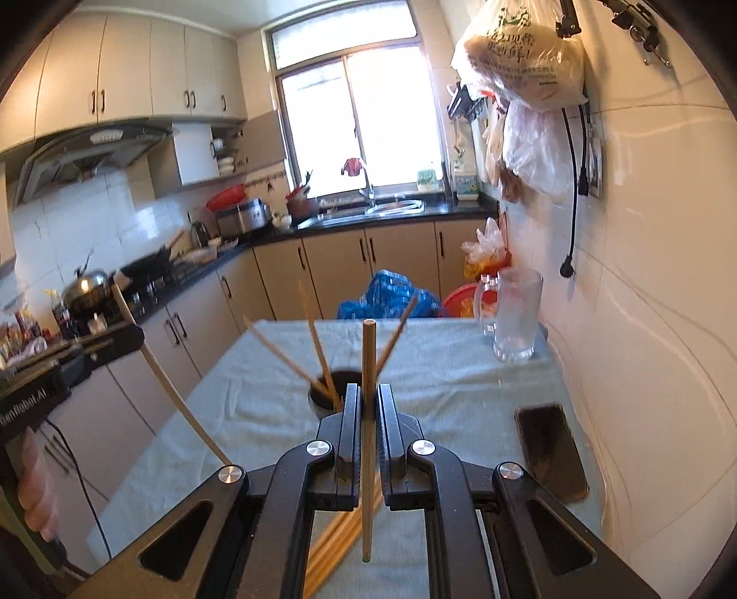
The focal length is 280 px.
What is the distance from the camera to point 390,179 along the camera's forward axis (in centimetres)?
182.9

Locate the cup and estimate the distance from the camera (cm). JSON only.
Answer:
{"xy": [321, 404], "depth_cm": 32.8}

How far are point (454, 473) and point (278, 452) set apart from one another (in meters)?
0.370

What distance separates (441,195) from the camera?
1.734m

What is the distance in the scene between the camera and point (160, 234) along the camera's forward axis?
1.440m

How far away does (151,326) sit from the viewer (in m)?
0.930

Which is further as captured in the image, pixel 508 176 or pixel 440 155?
pixel 440 155

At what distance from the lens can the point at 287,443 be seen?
0.382m

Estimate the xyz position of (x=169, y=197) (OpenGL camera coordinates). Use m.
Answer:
(-1.320, 0.819, -1.464)

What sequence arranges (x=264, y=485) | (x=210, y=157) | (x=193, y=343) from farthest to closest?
(x=210, y=157), (x=193, y=343), (x=264, y=485)

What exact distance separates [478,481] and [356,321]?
1.955 feet

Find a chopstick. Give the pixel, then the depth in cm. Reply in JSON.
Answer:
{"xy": [368, 368], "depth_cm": 11.4}

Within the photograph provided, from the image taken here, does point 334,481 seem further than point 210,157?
No

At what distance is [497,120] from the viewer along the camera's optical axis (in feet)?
2.207

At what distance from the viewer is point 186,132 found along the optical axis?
1201 millimetres

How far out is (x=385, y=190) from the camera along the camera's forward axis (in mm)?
1848

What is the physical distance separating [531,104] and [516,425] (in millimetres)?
567

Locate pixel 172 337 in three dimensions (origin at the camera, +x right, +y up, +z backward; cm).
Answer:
(-84.6, -8.3, -104.1)

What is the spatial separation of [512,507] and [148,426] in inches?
50.76
